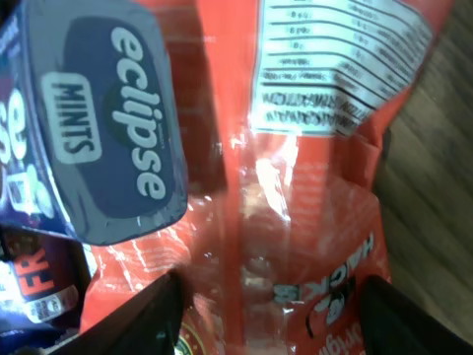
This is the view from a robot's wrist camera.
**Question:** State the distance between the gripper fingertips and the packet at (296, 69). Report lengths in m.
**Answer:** approximately 0.064 m

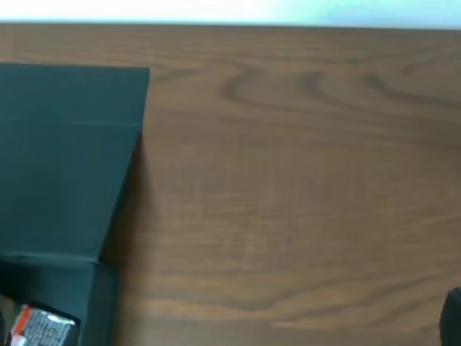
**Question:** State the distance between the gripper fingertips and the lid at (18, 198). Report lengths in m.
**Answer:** approximately 0.400 m

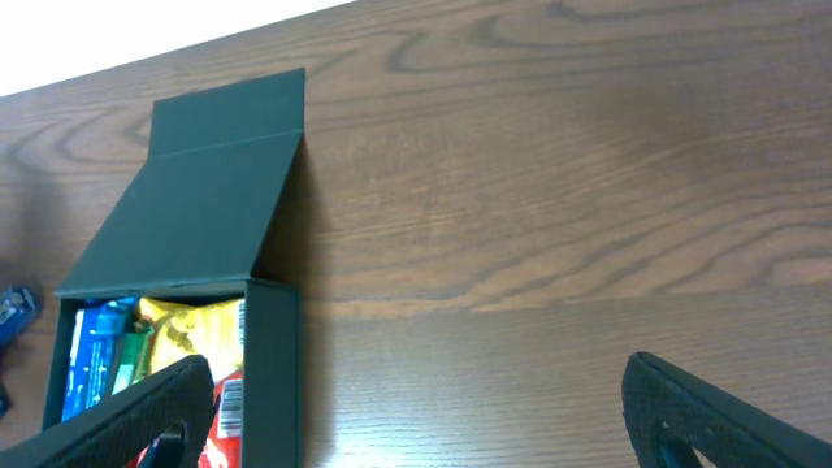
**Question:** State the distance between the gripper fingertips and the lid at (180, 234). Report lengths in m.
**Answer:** approximately 0.356 m

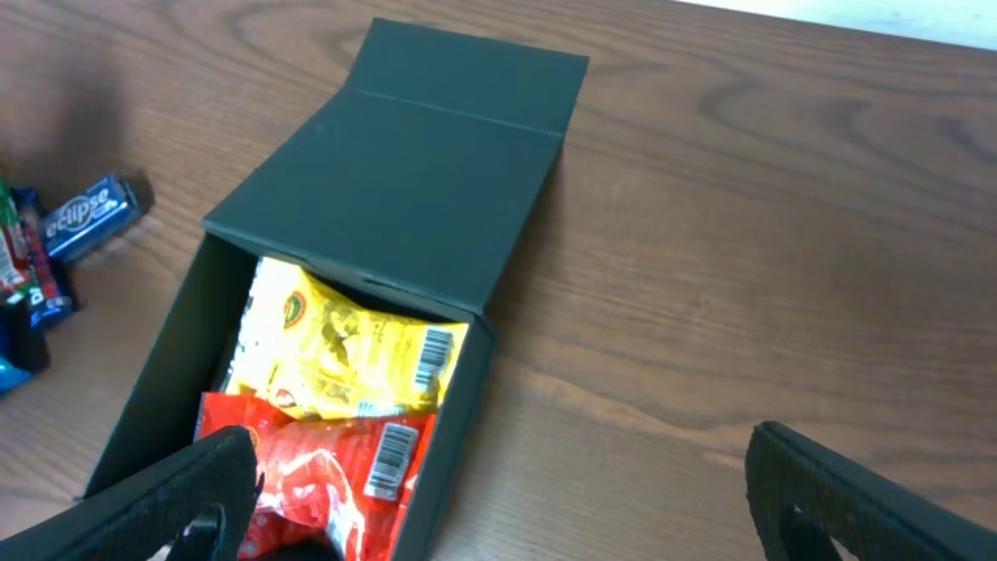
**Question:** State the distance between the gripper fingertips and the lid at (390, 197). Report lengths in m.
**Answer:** approximately 0.282 m

